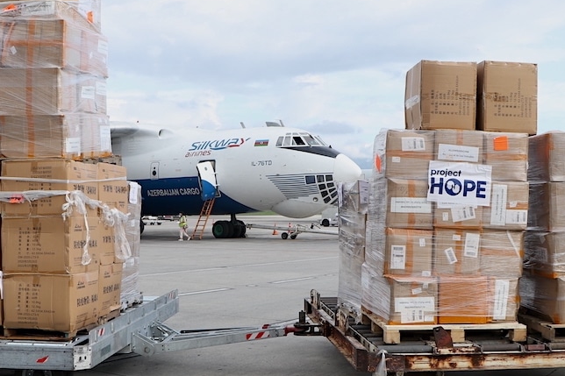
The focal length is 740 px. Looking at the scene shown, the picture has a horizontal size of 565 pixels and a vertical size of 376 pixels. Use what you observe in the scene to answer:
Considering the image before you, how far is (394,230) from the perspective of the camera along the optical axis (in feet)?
17.5

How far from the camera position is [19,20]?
5629 millimetres

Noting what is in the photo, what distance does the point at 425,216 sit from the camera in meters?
5.34

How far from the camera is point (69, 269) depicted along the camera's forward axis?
17.2 feet

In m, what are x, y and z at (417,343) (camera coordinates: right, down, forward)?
(0.96, 1.11, 5.30)

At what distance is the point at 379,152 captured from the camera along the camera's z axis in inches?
225

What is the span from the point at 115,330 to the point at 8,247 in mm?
1065

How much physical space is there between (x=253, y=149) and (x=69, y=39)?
17220mm

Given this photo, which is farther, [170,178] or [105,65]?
[170,178]

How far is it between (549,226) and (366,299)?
1512 mm

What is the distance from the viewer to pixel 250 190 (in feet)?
75.8

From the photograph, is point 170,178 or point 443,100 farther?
point 170,178

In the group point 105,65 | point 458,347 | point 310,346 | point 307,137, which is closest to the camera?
point 458,347

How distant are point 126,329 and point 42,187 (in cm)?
141

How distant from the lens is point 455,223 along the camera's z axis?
17.6 ft

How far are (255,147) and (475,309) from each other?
58.4 ft

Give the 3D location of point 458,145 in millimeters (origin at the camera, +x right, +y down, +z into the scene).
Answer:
(1283, -307, 5429)

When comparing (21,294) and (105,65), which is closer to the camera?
(21,294)

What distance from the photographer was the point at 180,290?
1188 centimetres

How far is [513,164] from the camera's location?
5464 mm

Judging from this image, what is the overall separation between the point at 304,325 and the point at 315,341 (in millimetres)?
1473

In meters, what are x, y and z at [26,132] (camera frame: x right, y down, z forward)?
(-1.96, -0.42, 5.58)

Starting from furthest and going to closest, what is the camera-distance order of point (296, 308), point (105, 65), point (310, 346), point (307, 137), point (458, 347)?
point (307, 137)
point (296, 308)
point (310, 346)
point (105, 65)
point (458, 347)
